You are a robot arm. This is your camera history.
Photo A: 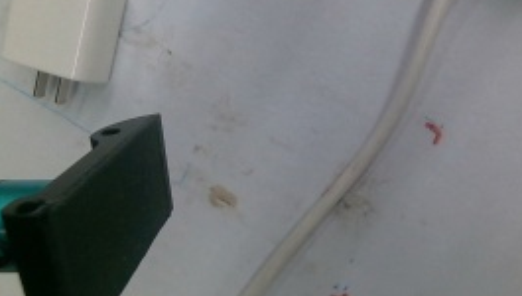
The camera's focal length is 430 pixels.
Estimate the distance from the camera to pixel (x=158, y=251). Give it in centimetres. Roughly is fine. 24
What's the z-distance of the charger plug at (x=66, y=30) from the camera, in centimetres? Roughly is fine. 22
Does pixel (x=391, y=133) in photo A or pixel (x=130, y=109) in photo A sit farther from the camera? pixel (x=130, y=109) in photo A
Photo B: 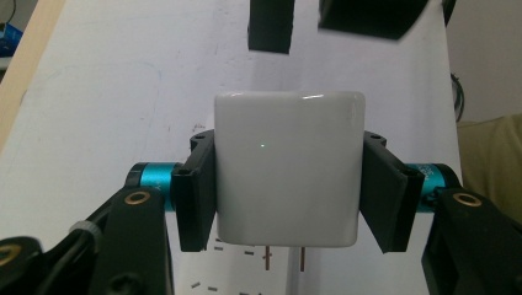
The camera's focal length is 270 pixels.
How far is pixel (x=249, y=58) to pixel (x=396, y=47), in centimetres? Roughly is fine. 15
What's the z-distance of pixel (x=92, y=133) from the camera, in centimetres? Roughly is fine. 31
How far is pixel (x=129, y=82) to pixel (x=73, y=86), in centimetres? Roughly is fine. 8
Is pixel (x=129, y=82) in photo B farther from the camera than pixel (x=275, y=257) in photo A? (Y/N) Y
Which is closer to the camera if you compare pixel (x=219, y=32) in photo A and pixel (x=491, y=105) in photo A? pixel (x=491, y=105) in photo A
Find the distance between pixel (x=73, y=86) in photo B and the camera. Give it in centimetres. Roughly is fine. 34
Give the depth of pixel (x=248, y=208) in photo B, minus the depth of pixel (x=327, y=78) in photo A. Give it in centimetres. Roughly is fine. -12
